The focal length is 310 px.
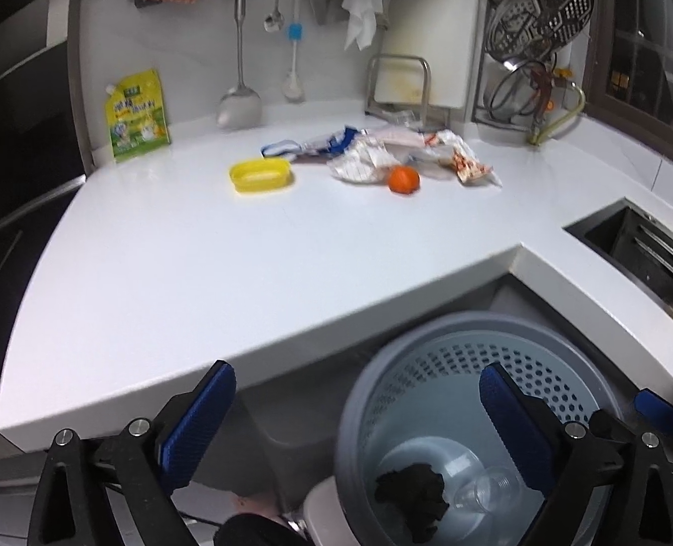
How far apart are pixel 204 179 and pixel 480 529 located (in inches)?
23.50

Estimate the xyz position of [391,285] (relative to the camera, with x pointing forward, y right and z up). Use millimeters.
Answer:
(212, 38, -9)

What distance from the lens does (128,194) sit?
34.8cm

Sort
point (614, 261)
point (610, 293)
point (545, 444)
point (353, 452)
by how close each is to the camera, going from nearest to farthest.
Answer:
point (545, 444), point (353, 452), point (610, 293), point (614, 261)

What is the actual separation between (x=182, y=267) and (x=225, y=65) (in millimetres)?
531

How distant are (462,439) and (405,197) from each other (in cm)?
34.6

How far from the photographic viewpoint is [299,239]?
256mm

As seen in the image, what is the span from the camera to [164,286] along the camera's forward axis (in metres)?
0.21

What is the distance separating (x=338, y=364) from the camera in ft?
0.80

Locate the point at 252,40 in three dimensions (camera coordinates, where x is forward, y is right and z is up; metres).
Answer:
(0.498, -0.188, 0.492)

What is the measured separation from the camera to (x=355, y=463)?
177 millimetres

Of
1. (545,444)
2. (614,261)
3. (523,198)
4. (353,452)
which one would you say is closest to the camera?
(545,444)

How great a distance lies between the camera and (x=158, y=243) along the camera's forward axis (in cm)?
25.2

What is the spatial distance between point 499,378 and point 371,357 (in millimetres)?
169

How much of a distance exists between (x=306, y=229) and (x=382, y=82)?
574mm

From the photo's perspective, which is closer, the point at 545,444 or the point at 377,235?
the point at 545,444

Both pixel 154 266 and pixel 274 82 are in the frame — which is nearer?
pixel 154 266

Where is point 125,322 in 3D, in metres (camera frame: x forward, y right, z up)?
(0.177, -0.149, -0.033)

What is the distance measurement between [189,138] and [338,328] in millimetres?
588

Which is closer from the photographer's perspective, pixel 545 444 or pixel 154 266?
pixel 545 444

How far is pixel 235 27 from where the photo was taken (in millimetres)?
462

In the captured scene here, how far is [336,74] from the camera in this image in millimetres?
636

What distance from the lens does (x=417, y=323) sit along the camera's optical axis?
10.51 inches
